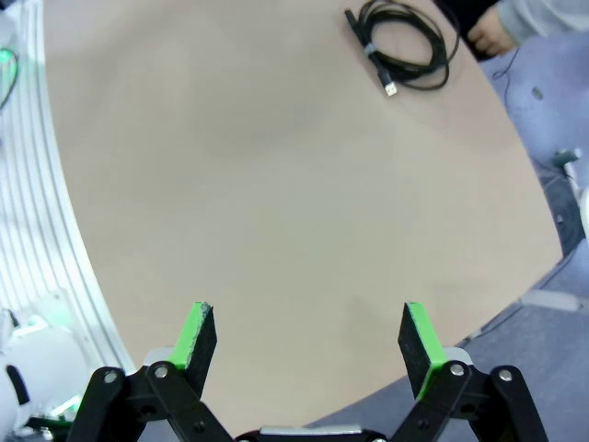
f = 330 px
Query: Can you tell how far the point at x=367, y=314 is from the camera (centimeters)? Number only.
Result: 36.7
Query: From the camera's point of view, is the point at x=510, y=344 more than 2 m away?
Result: No.
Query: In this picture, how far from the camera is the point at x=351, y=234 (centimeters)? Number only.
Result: 37.3
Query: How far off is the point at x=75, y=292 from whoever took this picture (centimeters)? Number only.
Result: 48.5
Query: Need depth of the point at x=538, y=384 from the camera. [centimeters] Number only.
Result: 123.7
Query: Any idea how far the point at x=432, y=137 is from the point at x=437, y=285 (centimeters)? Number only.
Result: 18.4
